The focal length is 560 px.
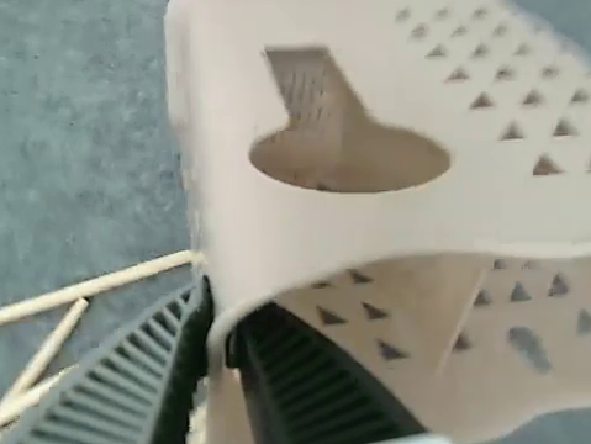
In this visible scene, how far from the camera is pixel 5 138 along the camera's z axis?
0.834 ft

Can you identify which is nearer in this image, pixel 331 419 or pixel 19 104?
pixel 331 419

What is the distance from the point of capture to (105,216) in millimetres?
243

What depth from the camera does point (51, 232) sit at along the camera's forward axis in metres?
0.237

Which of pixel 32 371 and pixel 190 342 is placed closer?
pixel 190 342

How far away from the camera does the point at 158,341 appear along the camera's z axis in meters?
0.105

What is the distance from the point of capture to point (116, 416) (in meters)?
0.087

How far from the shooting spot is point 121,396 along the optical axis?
0.091 m

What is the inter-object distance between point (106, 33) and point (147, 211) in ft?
0.362

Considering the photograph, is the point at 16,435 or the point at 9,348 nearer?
the point at 16,435

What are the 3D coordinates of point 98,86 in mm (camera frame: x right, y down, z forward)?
(-99, -68, 275)

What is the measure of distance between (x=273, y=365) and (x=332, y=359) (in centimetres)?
1.1

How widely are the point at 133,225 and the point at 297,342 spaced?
15.6 centimetres

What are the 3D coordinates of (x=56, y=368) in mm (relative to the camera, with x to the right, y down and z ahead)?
(-95, 58, 220)

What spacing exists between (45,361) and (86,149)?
0.097 metres

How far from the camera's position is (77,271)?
233mm

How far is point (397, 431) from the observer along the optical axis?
0.083m

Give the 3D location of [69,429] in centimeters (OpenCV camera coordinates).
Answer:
(-3.4, 3.1, 8.4)

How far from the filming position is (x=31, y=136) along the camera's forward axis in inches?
10.09

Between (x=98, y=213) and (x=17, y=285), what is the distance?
44 millimetres

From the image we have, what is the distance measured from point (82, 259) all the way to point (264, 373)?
16.1 centimetres
